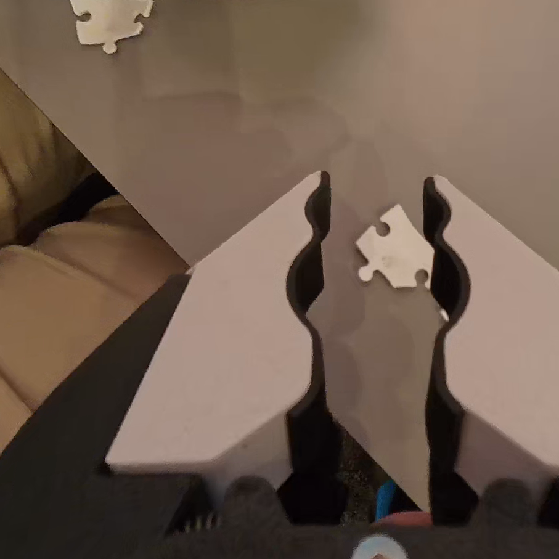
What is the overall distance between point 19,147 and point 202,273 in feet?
0.92

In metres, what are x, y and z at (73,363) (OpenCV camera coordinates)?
(-0.085, 0.034, 0.245)

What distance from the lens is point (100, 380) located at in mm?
82

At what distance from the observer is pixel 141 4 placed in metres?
0.23

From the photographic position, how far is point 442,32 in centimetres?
19.0

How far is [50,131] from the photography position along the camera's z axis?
0.33m

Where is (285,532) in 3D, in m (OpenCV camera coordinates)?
(0.002, 0.026, 0.056)

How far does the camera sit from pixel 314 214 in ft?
0.39

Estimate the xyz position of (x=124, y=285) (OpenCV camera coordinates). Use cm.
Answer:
(-6.7, 0.0, 24.9)

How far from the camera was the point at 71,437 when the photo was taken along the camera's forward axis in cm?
7.5

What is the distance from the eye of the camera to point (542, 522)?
6.4 centimetres

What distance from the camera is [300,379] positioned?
77mm

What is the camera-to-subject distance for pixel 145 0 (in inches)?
8.97
